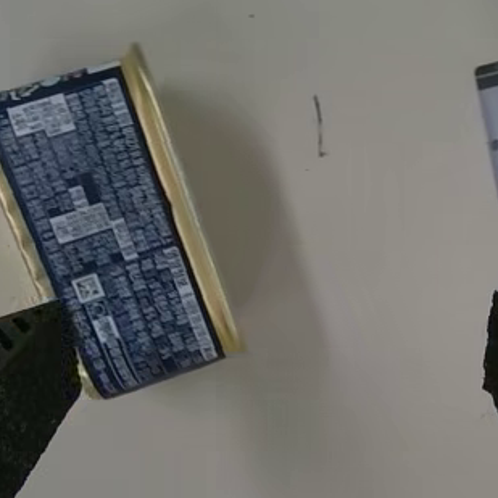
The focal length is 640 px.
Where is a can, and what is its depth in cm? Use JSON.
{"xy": [102, 226], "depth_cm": 17.7}
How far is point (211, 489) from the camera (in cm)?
26.0
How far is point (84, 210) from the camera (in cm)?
17.6
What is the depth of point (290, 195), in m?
0.247
